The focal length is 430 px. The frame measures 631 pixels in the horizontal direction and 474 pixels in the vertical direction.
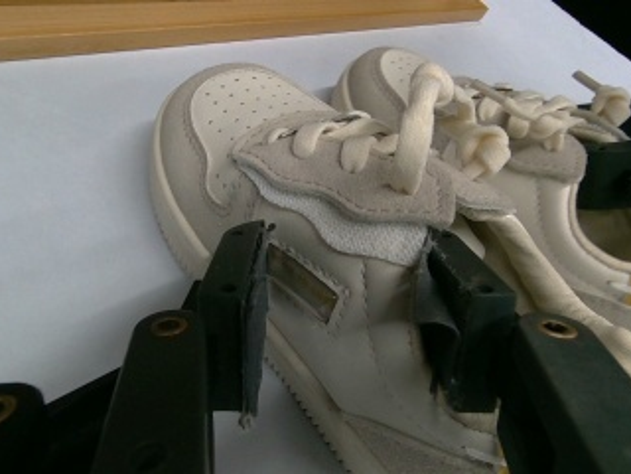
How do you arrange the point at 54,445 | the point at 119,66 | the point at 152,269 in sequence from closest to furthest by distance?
the point at 54,445 → the point at 152,269 → the point at 119,66

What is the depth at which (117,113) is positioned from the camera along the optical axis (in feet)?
0.548

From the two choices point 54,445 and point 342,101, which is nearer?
point 54,445

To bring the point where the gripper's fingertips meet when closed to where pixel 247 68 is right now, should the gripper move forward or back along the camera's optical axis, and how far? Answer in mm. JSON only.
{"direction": "forward", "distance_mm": 36}

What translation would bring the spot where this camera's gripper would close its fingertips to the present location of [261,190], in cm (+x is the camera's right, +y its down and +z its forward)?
(-1.8, -1.8, -1.9)

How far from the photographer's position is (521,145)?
15.7 centimetres

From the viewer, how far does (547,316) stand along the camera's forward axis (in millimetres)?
71

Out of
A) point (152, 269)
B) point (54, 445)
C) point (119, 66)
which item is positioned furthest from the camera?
point (119, 66)

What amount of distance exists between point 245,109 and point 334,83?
114 millimetres

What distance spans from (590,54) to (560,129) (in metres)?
0.327

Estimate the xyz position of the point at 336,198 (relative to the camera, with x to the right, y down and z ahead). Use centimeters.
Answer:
(0.4, -0.8, 8.6)

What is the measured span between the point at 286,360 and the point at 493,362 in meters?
0.049

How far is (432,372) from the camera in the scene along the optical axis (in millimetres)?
79

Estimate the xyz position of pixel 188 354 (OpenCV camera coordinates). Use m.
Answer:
(-0.019, 0.017, 0.062)

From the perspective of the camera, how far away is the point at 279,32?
0.771 ft

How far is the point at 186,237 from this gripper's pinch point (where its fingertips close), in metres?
0.043

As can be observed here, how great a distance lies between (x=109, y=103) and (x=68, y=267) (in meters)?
0.075

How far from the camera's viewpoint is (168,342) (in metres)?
0.064

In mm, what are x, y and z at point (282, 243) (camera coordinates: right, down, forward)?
(-7, 2, 92)

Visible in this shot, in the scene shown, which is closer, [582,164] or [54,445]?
[54,445]

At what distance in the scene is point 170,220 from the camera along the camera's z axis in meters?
0.126

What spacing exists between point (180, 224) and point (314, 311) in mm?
53

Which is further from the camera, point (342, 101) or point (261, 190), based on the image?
point (342, 101)

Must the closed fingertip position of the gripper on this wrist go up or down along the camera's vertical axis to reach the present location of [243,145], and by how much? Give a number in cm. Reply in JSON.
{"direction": "up", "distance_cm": 3.0}

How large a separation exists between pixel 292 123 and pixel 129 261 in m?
0.071

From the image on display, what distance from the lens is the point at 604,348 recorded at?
0.211 ft

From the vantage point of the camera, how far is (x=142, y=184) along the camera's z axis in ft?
0.505
